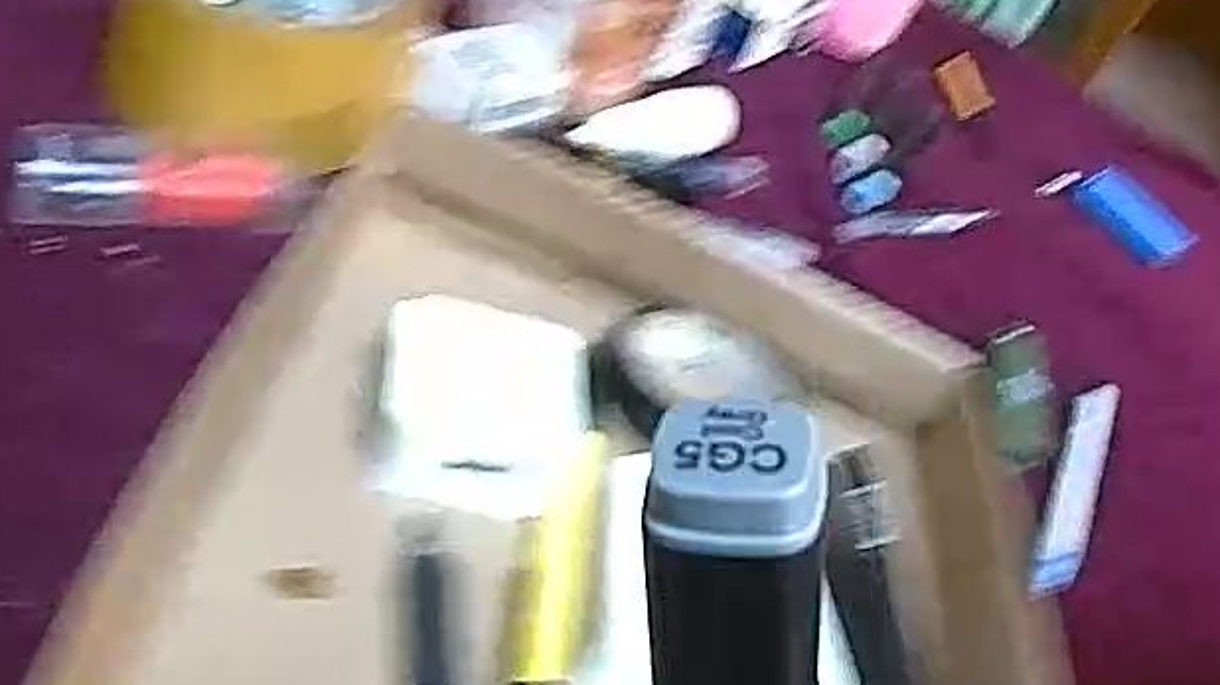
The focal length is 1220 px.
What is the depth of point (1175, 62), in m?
4.80
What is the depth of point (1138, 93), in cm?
410.0
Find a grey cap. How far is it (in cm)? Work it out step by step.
Position in the image: (735, 478)
Edge pixels: (651, 476), (829, 484)
Size in pixels = √((829 - 651)² + (484 - 476)²) = 178 px
Actual size ≈ 1.4 cm
Depth = focal length · actual size / size in pixels = 1220 · 1.4 / 178 = 9.6 cm
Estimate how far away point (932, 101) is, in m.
0.68
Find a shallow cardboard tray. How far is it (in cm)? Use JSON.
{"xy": [273, 447], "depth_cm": 28.1}
